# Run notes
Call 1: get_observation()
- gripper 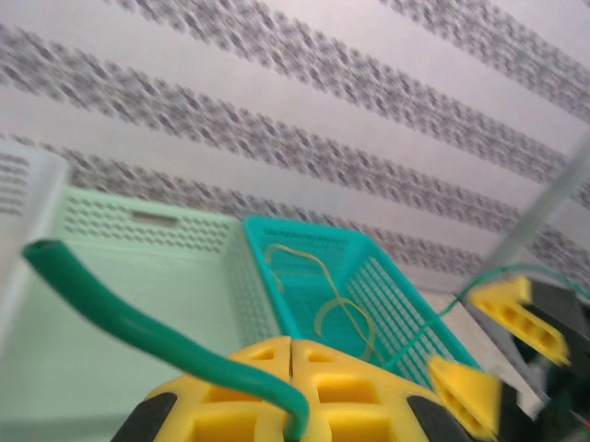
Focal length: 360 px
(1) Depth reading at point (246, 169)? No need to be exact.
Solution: 58 cm
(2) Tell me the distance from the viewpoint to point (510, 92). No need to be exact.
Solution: 62 cm
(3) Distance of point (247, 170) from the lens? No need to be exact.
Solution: 58 cm
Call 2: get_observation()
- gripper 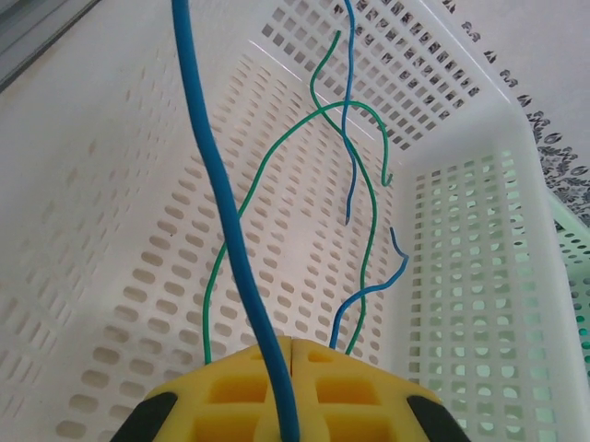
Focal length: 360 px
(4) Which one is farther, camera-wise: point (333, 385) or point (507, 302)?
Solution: point (507, 302)
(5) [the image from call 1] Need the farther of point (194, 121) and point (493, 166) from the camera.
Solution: point (493, 166)
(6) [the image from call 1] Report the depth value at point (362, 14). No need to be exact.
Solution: 49 cm
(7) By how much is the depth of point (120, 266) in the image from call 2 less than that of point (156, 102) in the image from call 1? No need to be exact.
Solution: 32 cm
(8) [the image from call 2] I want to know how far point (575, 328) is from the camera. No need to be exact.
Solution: 20 cm
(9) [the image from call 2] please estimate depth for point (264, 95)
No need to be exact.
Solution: 27 cm
